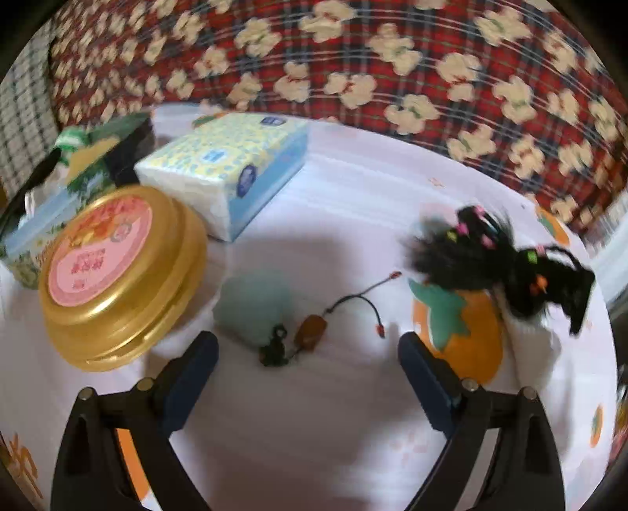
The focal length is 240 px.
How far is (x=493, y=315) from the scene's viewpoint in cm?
13.4

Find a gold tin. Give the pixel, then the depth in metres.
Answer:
(118, 275), 0.078 metres

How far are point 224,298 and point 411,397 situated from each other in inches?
4.54

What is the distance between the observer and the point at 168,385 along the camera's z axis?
0.218ft

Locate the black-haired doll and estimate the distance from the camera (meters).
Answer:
[506, 261], 0.116 meters

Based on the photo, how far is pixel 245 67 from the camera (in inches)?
10.86

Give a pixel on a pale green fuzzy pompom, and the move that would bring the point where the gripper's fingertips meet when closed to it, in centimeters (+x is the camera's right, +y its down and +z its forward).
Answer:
(253, 305), offset (-2.7, -1.7, -1.3)

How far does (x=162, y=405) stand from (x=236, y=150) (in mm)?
148

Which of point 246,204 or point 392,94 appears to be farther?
point 392,94

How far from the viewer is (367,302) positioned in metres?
0.138

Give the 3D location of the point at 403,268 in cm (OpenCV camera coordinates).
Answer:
(6.6, -0.1, 15.5)

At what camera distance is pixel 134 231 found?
94 millimetres

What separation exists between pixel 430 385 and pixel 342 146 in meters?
0.281

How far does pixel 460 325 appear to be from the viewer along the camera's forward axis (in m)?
0.130

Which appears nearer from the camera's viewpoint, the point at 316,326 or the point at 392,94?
the point at 316,326

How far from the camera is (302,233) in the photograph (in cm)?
17.0

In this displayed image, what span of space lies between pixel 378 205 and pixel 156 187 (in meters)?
0.180

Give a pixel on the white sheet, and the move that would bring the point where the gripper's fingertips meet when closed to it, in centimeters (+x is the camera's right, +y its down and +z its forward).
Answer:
(314, 432), offset (0.4, 4.2, -3.7)

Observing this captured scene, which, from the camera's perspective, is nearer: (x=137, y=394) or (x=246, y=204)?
(x=137, y=394)

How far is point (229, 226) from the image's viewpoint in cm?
14.8

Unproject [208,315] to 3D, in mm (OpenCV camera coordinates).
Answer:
(-56, 26, 126)
